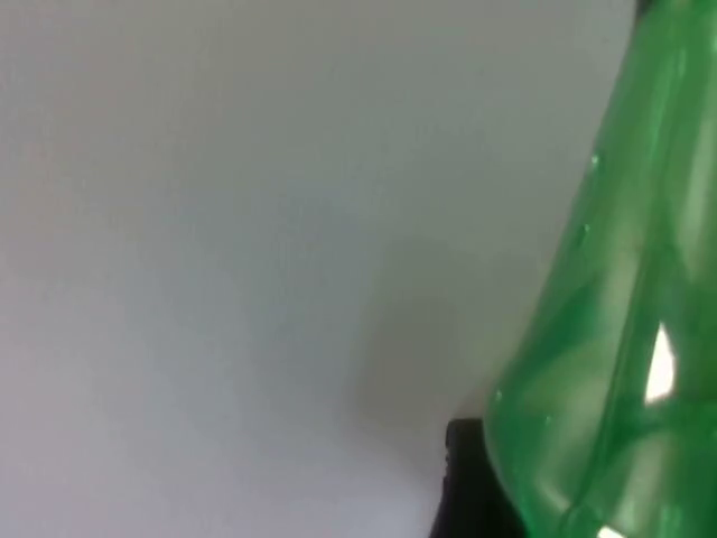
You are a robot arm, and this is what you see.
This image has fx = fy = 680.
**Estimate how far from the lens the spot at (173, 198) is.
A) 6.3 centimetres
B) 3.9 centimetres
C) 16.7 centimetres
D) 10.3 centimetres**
D

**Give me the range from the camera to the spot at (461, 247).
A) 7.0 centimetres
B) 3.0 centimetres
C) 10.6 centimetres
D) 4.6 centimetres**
C

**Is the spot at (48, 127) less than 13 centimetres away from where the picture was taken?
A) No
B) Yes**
B

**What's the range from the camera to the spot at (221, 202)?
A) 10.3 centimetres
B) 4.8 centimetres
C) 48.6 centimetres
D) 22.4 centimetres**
A

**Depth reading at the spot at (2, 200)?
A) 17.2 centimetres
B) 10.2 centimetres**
B

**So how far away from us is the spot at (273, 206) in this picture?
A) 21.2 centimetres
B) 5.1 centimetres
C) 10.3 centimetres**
C

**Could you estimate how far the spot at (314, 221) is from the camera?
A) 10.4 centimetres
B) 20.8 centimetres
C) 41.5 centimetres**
A

